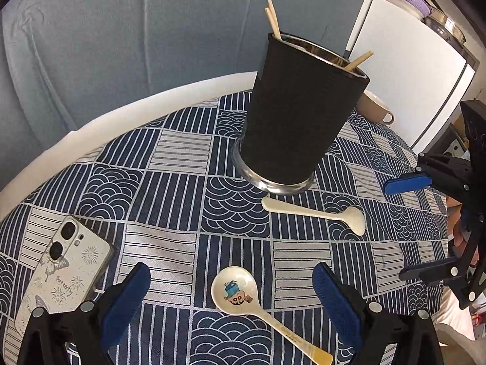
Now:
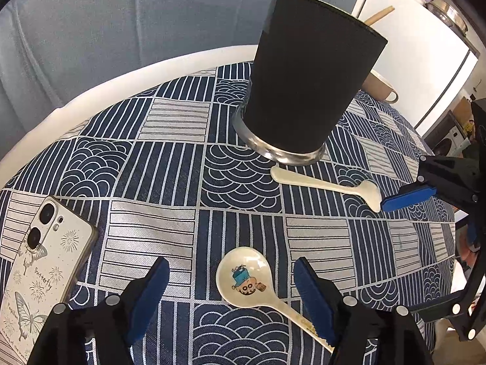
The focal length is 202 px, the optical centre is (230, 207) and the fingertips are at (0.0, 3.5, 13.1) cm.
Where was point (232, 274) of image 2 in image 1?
[224, 287]
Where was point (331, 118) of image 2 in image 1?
[319, 150]
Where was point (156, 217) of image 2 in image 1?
[164, 239]
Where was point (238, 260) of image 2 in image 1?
[230, 277]
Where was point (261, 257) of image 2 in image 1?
[249, 275]
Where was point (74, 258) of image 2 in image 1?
[94, 270]
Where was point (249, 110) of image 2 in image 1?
[244, 145]
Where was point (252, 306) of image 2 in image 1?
[240, 314]
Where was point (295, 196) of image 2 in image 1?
[282, 223]
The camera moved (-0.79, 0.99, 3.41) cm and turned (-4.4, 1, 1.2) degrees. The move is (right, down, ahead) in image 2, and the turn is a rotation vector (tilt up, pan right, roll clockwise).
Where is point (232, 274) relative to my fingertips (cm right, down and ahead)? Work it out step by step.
In image 1: (224, 287)
Lens distortion: small
Without the rotation = (224, 287) rotated by (4.4, -1, -1.2) degrees = (222, 270)
Shift in x = 222 - 232 = -10 px
Pixels from centre = 222 - 230 = -8 px
Depth = (focal length * move right - pixels from centre * move ahead) / shift = (202 * (-0.79) - (-8) * 3.41) / (-10) = (-159.58 - (-27.28)) / (-10) = -132.3 / (-10) = 13.2 cm
Right of the camera: about 0.2 cm
Down from the camera: about 4.6 cm
From the fingertips = (right, down, depth) - fingertips = (0.2, 4.6, 13.2) - (0.0, 3.5, 13.1) = (0.2, 1.1, 0.1) cm
Between the fingers? maybe
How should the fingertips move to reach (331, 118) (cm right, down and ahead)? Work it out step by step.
In image 1: (319, 150)
Lens distortion: too large to triangulate
Depth by eye: about 16.0 cm
Right of the camera: about 9.6 cm
Down from the camera: about -8.4 cm
From the fingertips = (right, down, depth) - fingertips = (9.6, -8.4, 16.0) - (0.0, 3.5, 13.1) = (9.6, -11.9, 2.9) cm
Between the fingers? no
